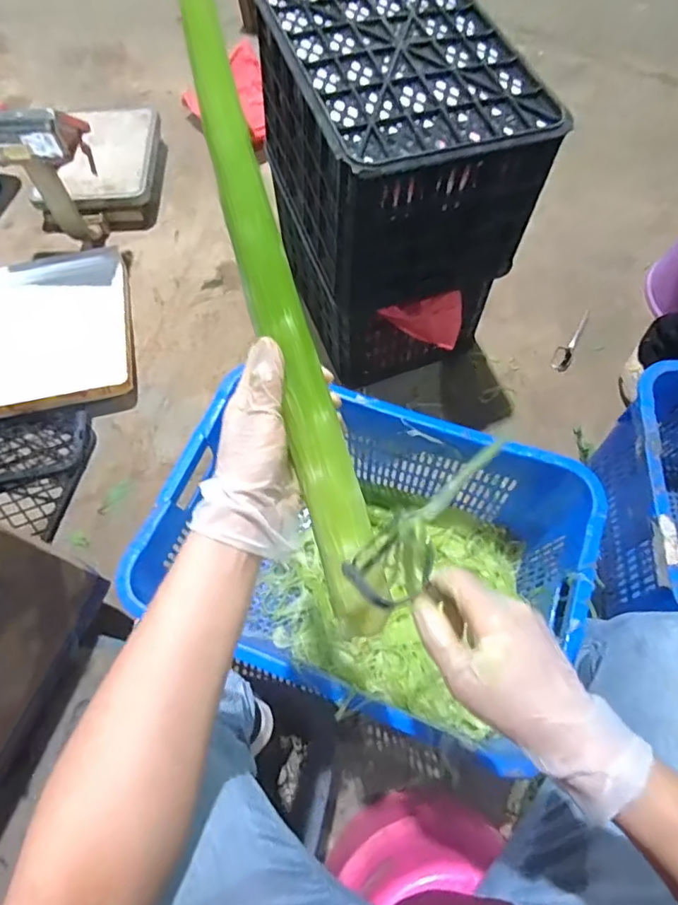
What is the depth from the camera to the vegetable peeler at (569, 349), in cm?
118.1
